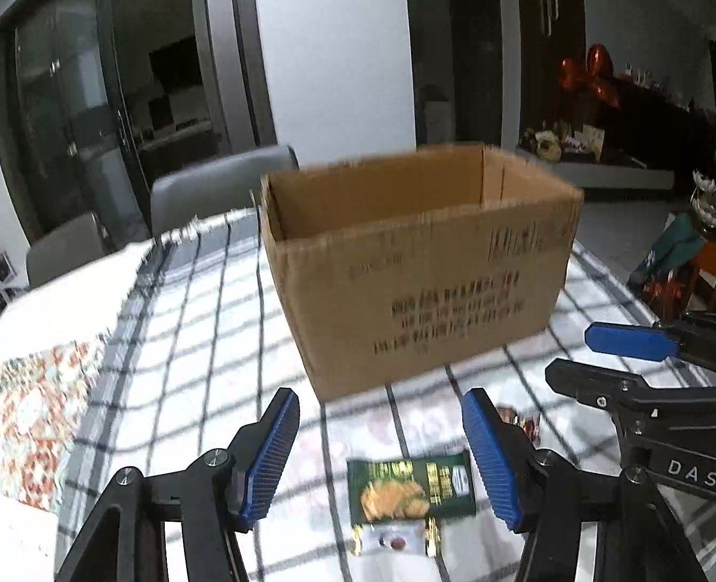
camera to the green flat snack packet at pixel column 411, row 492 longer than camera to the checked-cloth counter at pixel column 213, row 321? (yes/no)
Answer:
no
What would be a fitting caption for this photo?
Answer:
A gripper reaches toward small snack packets in front of an open cardboard box on a table.
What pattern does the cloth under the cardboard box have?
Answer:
Dark checked lines on white
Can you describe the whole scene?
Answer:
An open cardboard box stands on a cloth-covered table, with a few small packets in front of it. Black gripper fingers with blue pads reach in from the bottom, and another gripper shows at the right. Grey chairs and a dim room are visible behind the table.
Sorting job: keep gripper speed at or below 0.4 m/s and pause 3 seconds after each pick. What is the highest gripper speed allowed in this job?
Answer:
0.4 m/s
